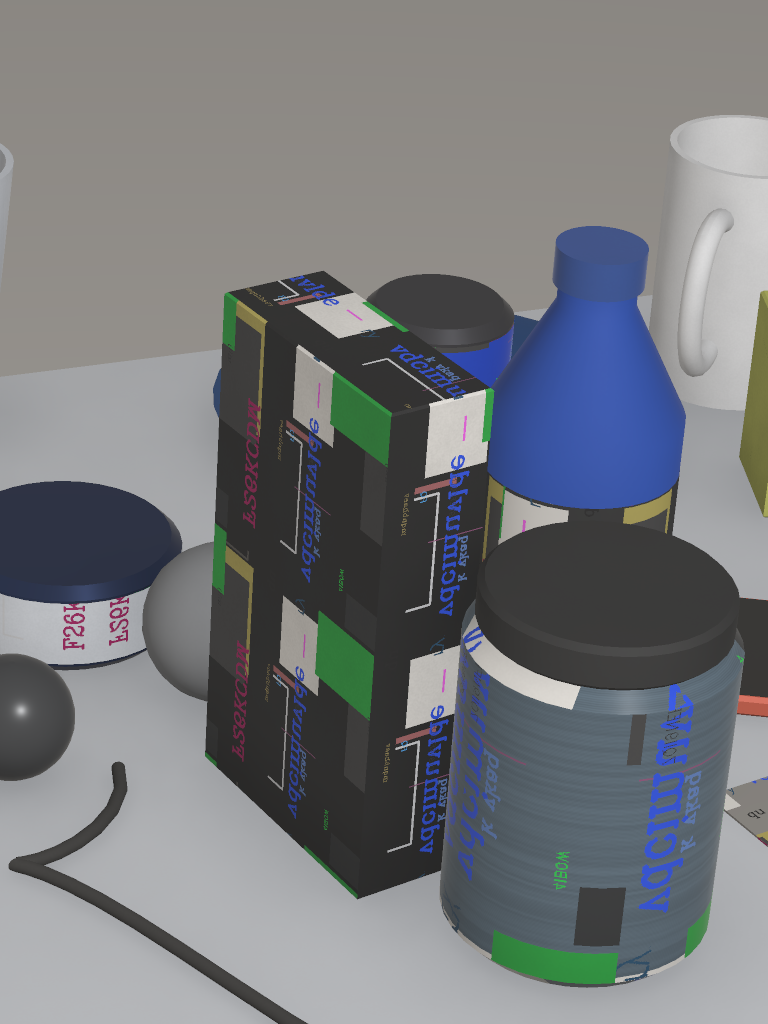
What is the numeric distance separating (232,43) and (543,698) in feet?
9.458

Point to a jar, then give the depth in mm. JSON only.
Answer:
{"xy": [591, 752], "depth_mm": 977}

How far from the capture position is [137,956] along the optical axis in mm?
1026

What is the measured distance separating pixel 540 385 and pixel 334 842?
0.162m

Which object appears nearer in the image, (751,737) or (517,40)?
(751,737)

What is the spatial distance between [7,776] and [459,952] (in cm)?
16.7

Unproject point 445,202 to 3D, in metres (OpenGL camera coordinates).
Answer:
(0.064, 0.323, -3.424)

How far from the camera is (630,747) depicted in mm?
976

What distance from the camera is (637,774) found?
3.221ft

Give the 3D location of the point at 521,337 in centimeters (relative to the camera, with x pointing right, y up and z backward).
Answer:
(5.9, 7.5, -140.3)

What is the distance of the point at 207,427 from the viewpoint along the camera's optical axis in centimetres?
134.0

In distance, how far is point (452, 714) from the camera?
3.431 feet

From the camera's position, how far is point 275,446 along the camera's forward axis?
1.036 m

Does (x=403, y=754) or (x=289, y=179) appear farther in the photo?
(x=289, y=179)

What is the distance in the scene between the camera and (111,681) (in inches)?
45.90

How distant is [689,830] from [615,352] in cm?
15.7

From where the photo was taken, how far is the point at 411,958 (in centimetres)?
103.4

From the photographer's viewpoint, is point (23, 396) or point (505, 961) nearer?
point (505, 961)
